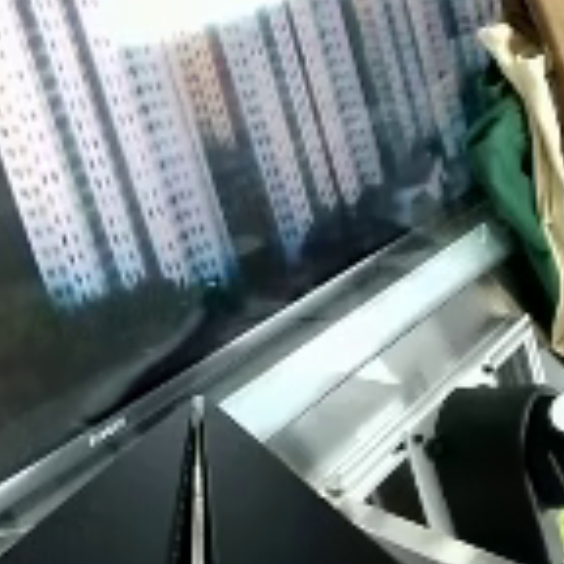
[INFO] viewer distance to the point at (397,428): 70 cm.
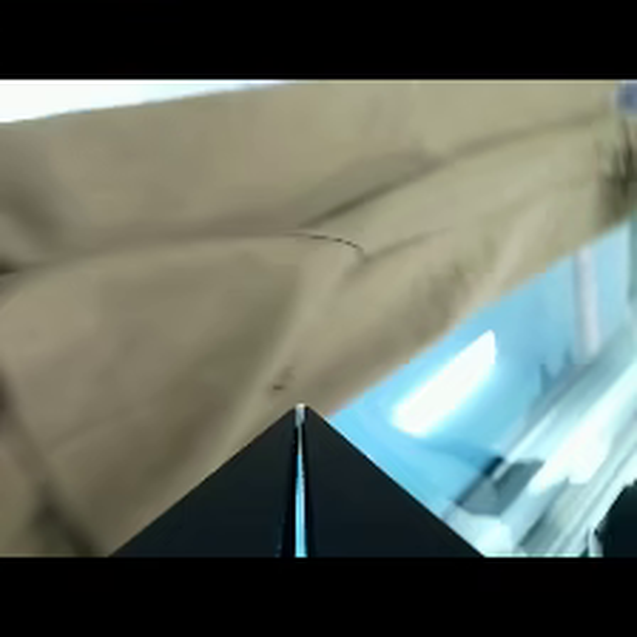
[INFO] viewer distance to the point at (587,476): 71 cm.
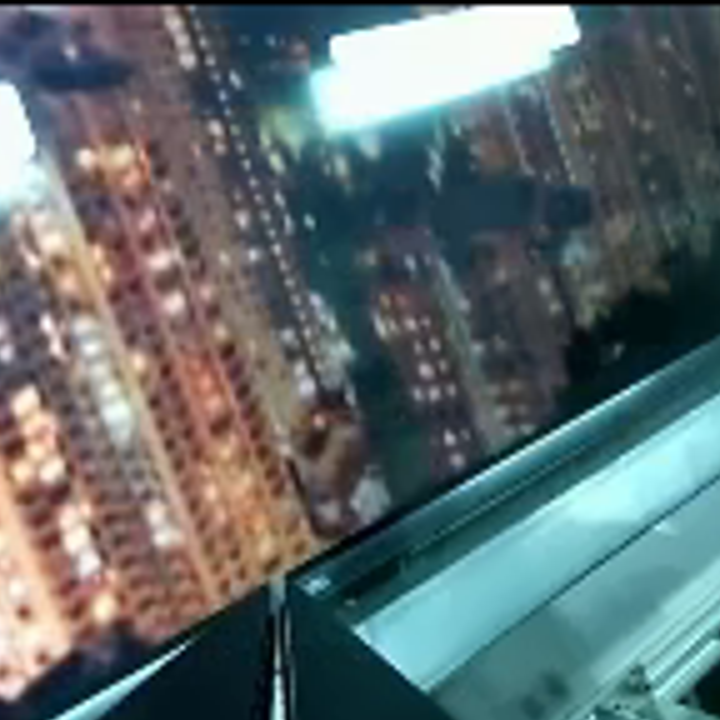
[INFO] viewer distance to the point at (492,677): 52 cm.
